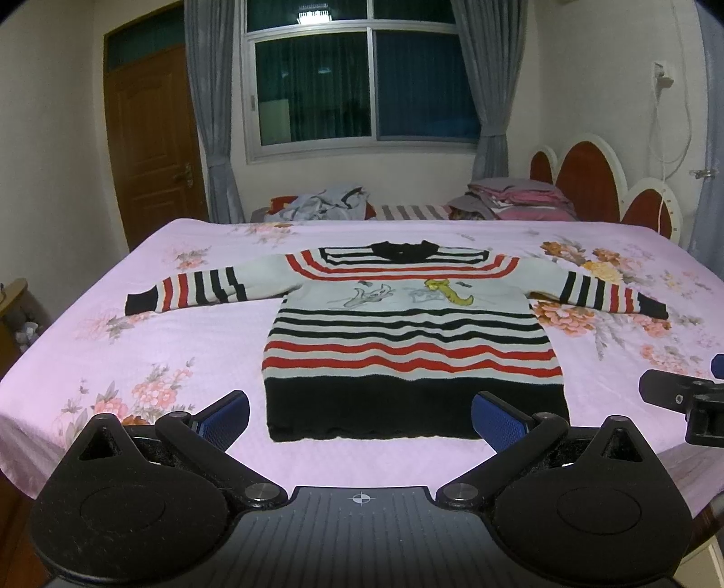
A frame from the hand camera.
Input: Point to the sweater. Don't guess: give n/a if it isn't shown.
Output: [407, 326]
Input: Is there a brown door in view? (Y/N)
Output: Y
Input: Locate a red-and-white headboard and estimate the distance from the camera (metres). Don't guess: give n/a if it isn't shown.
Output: [588, 177], 1.5 meters
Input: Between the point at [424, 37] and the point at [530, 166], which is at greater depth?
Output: Between the point at [530, 166] and the point at [424, 37], the one that lies farther from the camera is the point at [530, 166].
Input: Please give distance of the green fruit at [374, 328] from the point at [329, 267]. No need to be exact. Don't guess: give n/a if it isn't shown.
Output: n/a
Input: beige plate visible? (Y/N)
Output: N
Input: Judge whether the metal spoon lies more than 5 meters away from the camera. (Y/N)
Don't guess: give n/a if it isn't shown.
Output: n/a
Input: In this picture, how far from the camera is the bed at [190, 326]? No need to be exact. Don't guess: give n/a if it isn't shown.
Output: Looking through the camera, the bed at [190, 326] is about 0.5 meters away.
